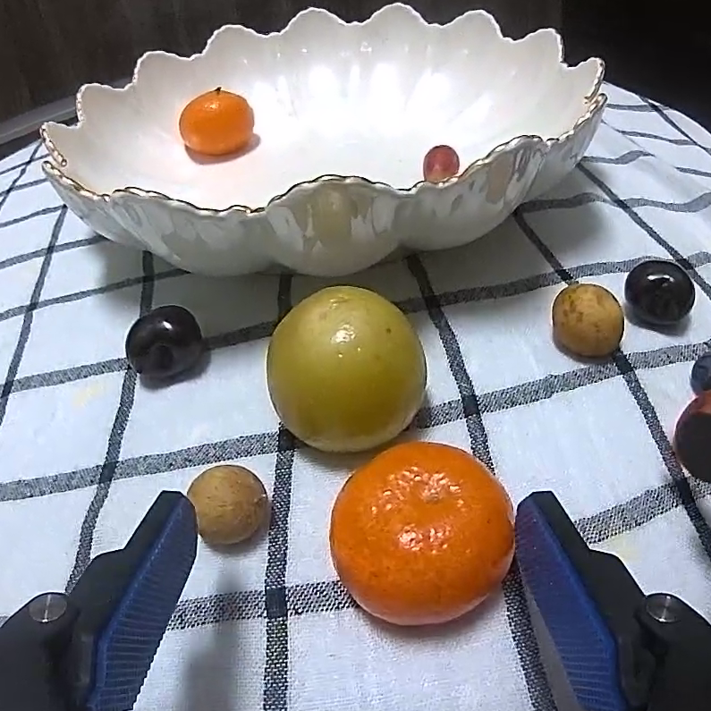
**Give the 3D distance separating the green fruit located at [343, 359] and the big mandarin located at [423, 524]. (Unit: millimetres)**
My estimate is 51 millimetres.

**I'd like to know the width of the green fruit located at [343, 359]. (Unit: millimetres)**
About 44 millimetres across.

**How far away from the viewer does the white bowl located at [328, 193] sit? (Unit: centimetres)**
15 centimetres from the camera.

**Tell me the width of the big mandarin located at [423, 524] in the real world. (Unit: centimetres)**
I'd put it at 4 centimetres.

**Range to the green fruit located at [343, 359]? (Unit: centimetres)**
Looks like 14 centimetres.

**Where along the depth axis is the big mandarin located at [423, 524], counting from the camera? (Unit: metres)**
0.11 metres from the camera.

